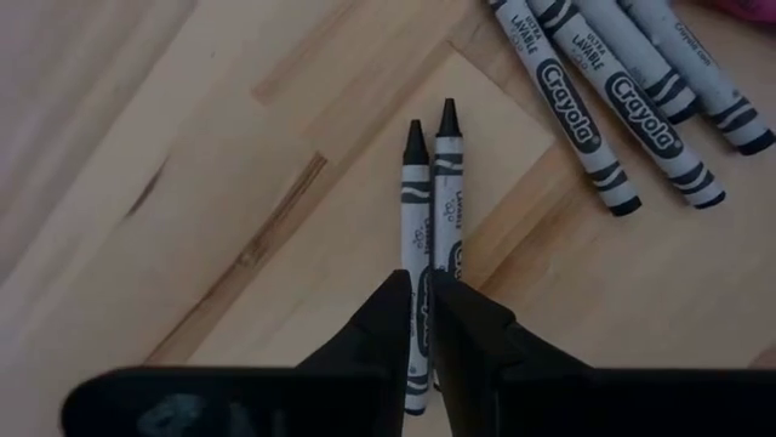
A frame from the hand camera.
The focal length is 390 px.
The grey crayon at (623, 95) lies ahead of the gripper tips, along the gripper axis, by 2.2 cm.
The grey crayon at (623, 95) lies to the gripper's right.
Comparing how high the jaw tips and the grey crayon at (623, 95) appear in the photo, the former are lower.
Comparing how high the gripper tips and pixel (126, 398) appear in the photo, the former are higher.
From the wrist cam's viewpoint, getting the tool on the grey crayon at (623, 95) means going up.
